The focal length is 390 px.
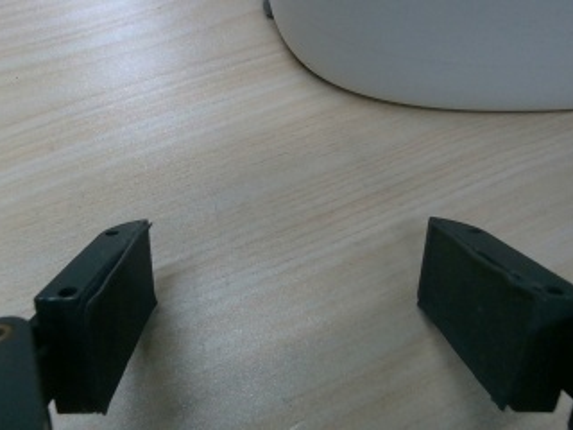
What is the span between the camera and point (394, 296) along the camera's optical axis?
13.3 cm

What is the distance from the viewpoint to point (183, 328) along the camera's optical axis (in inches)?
4.80

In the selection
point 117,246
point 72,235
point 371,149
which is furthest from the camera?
point 371,149

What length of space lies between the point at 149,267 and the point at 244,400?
50 millimetres

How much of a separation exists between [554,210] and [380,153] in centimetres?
6.7

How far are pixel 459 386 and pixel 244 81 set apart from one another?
0.470ft

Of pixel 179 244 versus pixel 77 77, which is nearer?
pixel 179 244

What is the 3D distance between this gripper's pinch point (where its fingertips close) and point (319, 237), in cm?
2.9

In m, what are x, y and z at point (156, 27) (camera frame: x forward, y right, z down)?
(0.189, -0.065, -0.094)

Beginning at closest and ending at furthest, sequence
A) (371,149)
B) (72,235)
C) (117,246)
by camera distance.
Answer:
(117,246), (72,235), (371,149)

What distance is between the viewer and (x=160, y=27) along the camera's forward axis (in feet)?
0.622

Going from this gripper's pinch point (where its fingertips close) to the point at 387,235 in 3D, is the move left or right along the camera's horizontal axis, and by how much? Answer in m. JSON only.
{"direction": "right", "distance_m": 0.036}

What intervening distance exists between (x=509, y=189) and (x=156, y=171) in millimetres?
137

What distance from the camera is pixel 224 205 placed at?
5.67 inches

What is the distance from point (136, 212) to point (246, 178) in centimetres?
4.3

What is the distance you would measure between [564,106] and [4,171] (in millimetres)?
231

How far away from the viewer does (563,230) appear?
0.490 feet

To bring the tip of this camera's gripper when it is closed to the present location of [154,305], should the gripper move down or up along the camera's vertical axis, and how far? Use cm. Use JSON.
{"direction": "down", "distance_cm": 2.1}

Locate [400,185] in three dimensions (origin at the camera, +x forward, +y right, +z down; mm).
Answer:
(154, 44, -11)

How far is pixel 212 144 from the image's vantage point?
0.157 metres

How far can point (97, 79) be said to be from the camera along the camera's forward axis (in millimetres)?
170

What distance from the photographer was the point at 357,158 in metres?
0.158

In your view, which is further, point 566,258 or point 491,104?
point 491,104

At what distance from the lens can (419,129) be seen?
0.550 ft

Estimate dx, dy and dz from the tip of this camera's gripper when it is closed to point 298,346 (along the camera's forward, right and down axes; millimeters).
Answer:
(9, 3, 34)

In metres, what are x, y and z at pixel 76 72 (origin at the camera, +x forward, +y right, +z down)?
(0.171, -0.097, -0.066)
